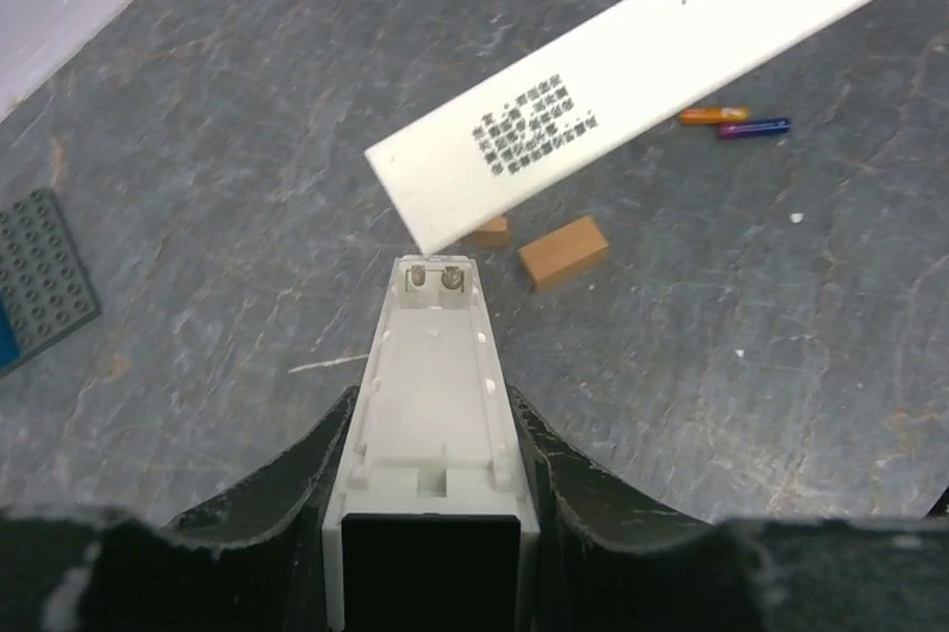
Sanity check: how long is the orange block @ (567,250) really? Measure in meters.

0.051 m

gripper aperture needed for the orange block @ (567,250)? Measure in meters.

0.031 m

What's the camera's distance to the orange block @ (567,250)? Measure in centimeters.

37.5 cm

